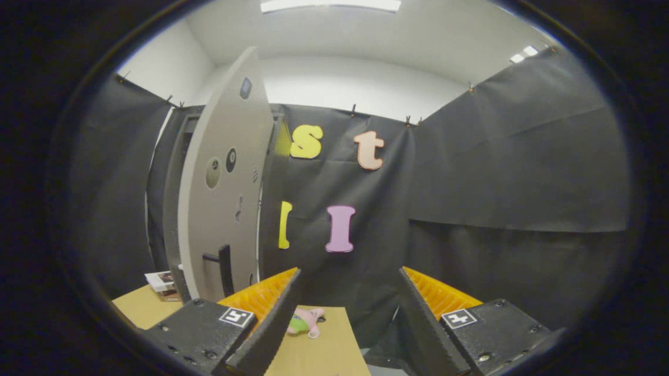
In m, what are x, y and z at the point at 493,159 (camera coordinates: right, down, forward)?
(0.508, -0.114, 0.441)

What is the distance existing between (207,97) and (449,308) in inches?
76.08

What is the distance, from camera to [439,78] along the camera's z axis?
1.31m

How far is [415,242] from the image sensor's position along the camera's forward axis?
0.91 m

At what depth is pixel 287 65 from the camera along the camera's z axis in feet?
4.30

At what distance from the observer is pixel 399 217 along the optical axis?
978mm

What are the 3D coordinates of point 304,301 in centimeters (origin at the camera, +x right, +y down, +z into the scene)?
(-19.6, 77.7, 92.7)

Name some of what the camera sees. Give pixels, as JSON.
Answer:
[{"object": "shoe cabinet door", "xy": [219, 183]}]

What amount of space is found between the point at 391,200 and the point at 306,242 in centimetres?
53.3

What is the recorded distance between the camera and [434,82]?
130.4 centimetres

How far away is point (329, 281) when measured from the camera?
3.123ft

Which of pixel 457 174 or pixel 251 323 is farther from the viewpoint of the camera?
pixel 457 174

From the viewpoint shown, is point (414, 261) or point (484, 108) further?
point (414, 261)

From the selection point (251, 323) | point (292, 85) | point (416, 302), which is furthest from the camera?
point (292, 85)

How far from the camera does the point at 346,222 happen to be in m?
0.99

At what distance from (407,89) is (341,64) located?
0.64 meters

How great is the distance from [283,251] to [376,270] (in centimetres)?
53.5

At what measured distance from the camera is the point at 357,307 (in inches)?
36.21
